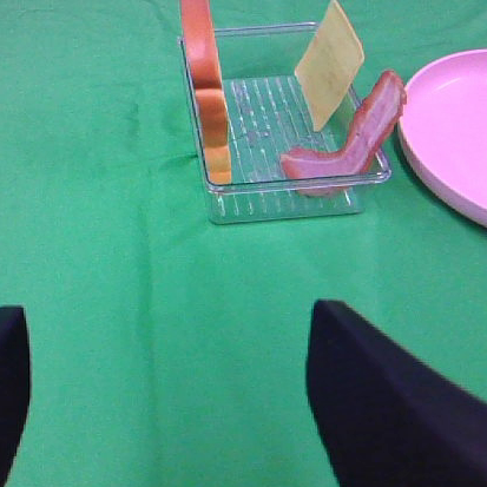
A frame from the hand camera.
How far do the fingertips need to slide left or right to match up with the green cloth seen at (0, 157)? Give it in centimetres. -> 13.4 centimetres to the left
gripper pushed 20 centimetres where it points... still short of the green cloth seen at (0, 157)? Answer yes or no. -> yes
